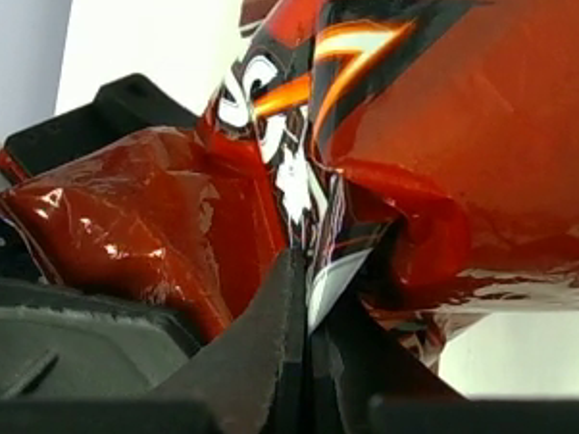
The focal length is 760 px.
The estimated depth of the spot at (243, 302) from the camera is 15.3 centimeters.
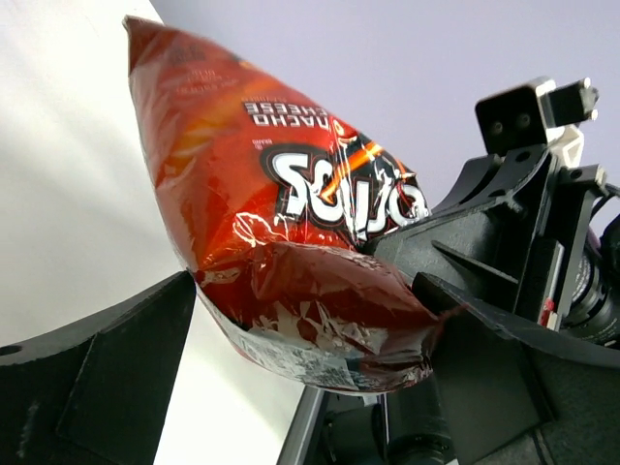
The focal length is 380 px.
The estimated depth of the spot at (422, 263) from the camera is 16.7 centimeters.
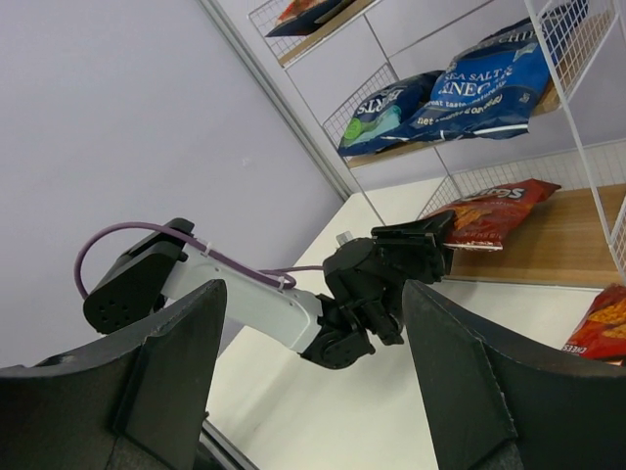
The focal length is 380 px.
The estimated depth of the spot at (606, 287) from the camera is 44.1 centimeters.
